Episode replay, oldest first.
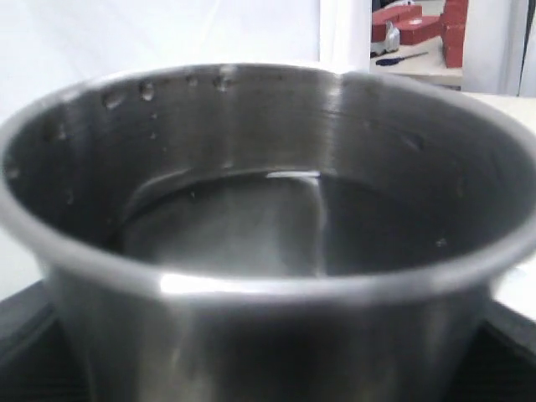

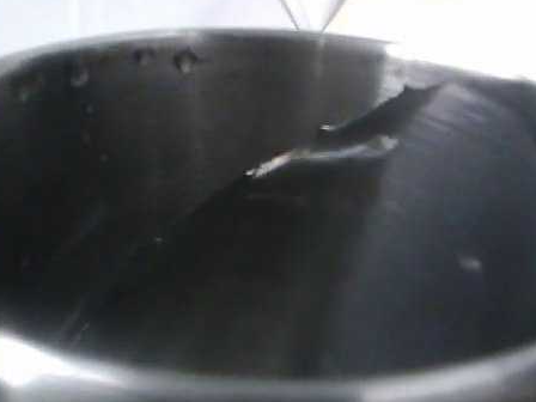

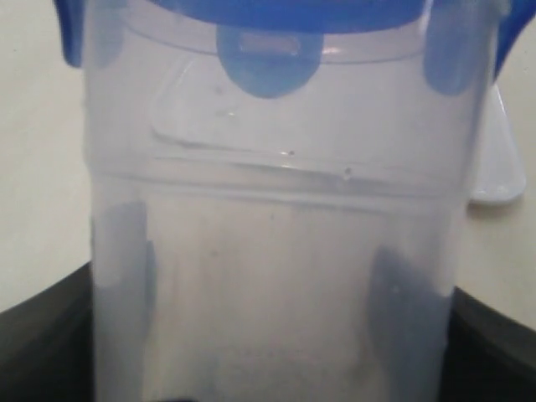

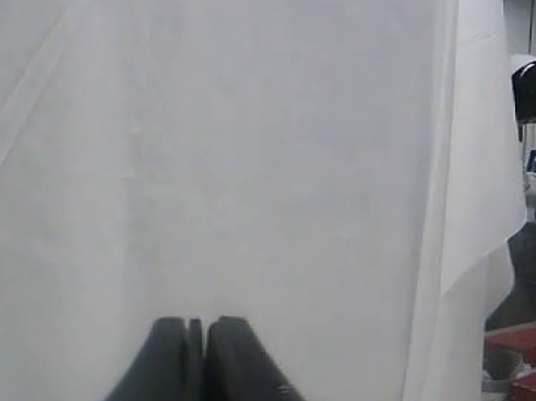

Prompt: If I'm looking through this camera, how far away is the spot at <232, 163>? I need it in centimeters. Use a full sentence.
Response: Seen from the camera, the spot at <232, 163> lies at a depth of 81.3 centimeters.

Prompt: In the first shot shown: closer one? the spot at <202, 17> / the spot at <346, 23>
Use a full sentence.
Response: Of the two, the spot at <202, 17> and the spot at <346, 23>, the one nearest the camera is the spot at <202, 17>.

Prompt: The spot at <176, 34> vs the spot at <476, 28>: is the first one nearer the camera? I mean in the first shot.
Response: yep

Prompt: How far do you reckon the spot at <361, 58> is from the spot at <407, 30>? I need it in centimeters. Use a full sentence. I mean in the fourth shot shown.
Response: distance from the spot at <361, 58> to the spot at <407, 30> is roughly 8.5 centimeters

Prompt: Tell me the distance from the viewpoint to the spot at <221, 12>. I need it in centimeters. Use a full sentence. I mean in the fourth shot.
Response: Relative to the camera, the spot at <221, 12> sits at a depth of 77.8 centimeters.

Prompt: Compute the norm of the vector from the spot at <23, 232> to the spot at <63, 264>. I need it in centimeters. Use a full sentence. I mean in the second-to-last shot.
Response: The real-world distance between the spot at <23, 232> and the spot at <63, 264> is approximately 3.3 centimeters.

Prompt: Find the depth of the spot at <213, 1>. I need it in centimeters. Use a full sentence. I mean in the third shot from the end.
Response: The depth of the spot at <213, 1> is 62.2 centimeters.

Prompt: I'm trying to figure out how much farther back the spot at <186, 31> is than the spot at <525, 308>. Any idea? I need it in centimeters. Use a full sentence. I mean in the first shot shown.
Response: The extra depth of the spot at <186, 31> over the spot at <525, 308> is 15.9 centimeters.

